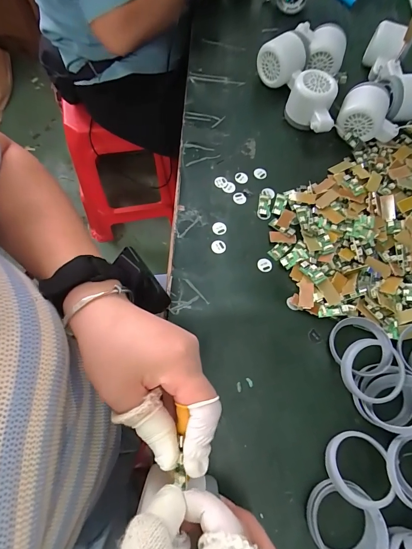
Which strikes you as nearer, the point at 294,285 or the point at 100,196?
the point at 294,285

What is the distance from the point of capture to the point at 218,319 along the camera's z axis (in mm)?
324

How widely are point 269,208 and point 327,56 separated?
28.7 cm

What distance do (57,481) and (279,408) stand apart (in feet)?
0.663

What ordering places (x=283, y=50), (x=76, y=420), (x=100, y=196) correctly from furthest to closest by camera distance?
(x=100, y=196) → (x=283, y=50) → (x=76, y=420)

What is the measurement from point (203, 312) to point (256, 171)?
0.701ft

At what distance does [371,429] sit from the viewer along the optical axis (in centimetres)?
29.5

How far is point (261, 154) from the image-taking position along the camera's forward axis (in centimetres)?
43.5

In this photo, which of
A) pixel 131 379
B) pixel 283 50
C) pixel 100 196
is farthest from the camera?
pixel 100 196

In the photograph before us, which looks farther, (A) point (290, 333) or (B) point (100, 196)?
(B) point (100, 196)

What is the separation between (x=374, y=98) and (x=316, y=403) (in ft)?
1.369

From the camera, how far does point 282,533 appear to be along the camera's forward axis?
0.267 meters

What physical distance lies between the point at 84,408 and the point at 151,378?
4.72 inches

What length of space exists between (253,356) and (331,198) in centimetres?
22.5

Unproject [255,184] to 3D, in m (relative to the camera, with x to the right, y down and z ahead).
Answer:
(0.065, -0.119, 0.408)

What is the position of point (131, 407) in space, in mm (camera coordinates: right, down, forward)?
(-48, 86, 199)

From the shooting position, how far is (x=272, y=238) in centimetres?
37.0

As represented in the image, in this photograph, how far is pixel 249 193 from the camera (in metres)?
0.400

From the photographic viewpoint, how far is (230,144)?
43.1 centimetres

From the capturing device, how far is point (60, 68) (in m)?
0.674

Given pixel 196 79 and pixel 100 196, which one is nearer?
pixel 196 79

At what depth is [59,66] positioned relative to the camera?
670 mm

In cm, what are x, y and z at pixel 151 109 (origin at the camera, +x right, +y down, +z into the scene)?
(-12.5, -37.9, 70.8)
